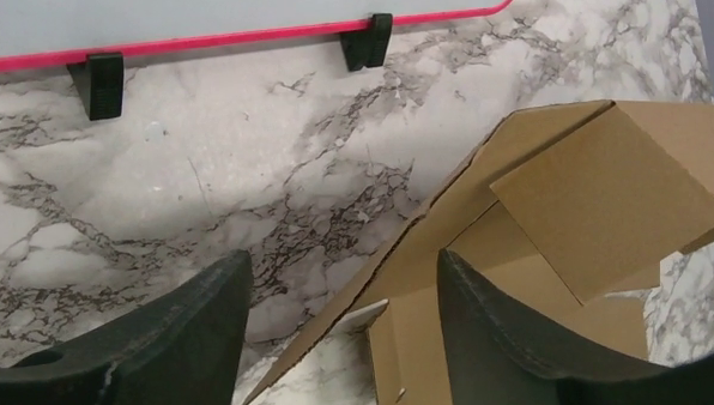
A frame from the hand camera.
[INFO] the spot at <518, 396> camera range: 7 cm
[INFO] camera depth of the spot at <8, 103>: 21 cm
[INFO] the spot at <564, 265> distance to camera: 18 cm
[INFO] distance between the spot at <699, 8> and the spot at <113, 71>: 80 cm
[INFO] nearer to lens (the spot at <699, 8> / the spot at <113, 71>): the spot at <113, 71>
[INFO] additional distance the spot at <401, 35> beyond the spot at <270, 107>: 6 cm
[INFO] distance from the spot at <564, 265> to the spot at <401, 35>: 22 cm
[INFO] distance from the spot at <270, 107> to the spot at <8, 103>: 12 cm
